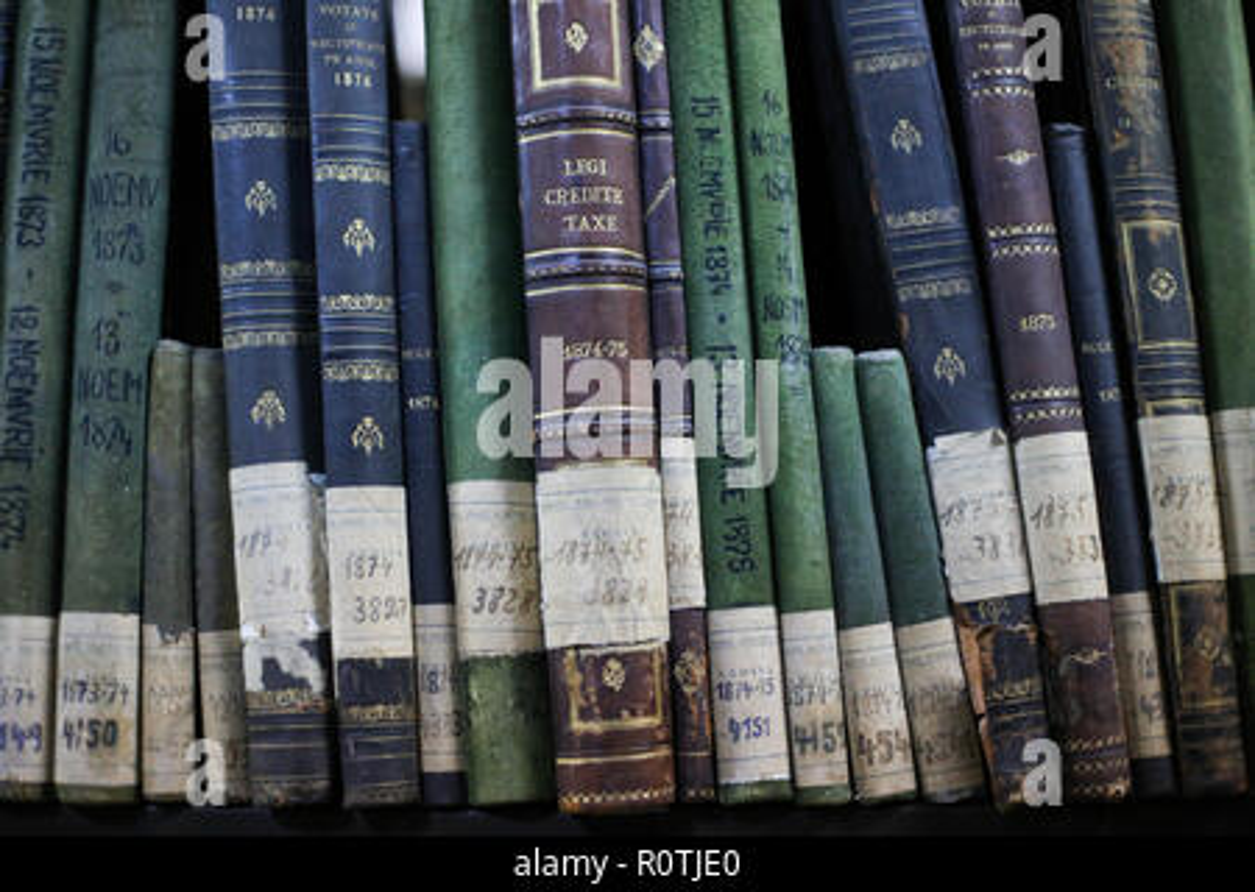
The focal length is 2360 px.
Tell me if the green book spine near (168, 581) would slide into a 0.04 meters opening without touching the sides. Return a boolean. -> True
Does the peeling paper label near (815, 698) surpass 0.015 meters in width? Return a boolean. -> True
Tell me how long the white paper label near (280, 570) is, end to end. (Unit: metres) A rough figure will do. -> 0.10 meters.
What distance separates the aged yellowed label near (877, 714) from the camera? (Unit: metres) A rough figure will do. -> 1.15 meters.
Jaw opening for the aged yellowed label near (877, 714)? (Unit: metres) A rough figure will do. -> 0.03 meters.
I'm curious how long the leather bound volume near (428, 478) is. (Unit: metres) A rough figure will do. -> 0.33 meters.
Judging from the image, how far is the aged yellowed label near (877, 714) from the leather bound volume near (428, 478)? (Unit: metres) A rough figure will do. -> 0.25 meters.
